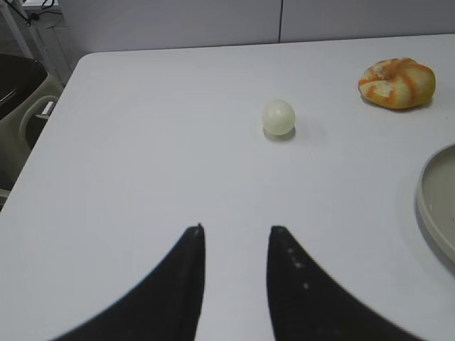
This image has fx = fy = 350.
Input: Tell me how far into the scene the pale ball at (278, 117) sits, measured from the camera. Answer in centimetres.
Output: About 44.0 centimetres
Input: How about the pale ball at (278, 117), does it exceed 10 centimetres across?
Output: No
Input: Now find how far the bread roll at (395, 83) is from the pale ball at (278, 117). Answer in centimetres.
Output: About 17.3 centimetres
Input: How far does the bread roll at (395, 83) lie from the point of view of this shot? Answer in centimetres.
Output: About 47.4 centimetres
